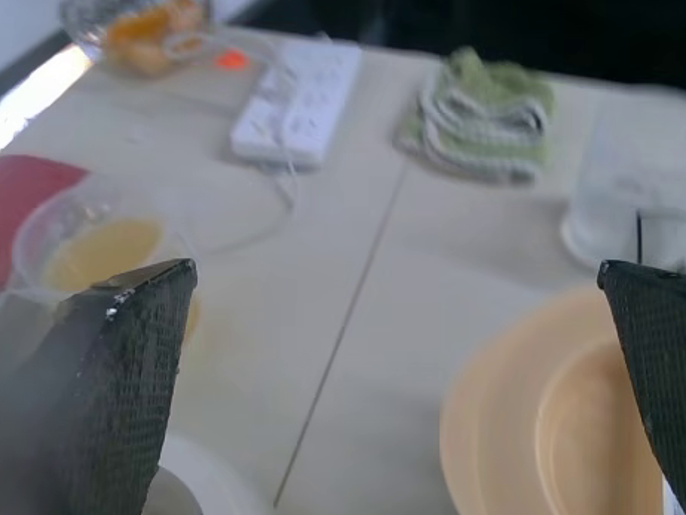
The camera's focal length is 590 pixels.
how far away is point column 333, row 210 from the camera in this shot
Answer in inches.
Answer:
19.5 inches.
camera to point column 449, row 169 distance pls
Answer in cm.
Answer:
52.1 centimetres.
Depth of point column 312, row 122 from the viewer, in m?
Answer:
0.533 metres.
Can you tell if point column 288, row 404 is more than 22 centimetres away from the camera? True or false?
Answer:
True.
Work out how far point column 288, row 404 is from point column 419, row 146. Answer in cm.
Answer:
27.0 centimetres.
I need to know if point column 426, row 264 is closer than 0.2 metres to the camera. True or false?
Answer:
False.
